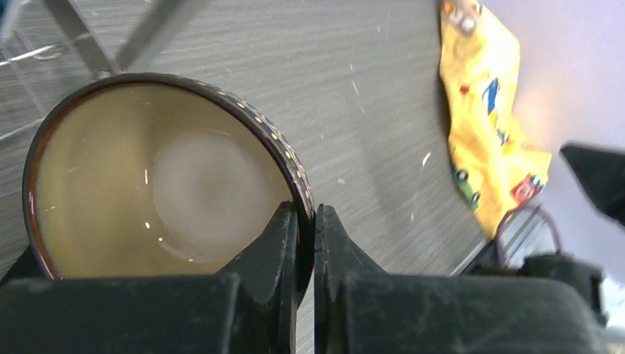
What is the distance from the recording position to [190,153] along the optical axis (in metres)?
0.164

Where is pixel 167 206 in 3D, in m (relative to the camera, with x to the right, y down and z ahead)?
(-0.063, 0.013, 0.174)

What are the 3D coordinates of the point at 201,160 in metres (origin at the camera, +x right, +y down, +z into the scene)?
(-0.046, -0.007, 0.164)

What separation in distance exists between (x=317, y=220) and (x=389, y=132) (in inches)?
14.84

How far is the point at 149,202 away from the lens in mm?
174

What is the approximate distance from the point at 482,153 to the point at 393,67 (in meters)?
0.175

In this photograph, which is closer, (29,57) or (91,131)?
(91,131)

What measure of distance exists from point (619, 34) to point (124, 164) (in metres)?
0.725

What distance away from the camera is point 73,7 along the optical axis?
266 mm

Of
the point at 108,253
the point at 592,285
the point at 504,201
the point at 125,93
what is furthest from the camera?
the point at 504,201

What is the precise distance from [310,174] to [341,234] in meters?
0.275

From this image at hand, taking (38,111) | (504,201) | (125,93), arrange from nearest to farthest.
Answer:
(125,93), (38,111), (504,201)

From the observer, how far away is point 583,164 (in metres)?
0.361

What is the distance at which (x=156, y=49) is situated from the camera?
0.301 m

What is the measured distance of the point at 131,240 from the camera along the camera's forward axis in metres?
0.173

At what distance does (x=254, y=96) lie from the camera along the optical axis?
1.166 feet

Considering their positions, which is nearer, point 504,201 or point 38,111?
point 38,111

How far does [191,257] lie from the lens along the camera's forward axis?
0.177 m

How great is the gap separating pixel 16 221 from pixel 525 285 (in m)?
0.273

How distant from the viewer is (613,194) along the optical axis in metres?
0.361

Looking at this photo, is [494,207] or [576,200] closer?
[494,207]

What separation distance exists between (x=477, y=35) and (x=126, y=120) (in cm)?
55.6

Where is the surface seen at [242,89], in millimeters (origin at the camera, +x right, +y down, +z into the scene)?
(-61, -77, 349)
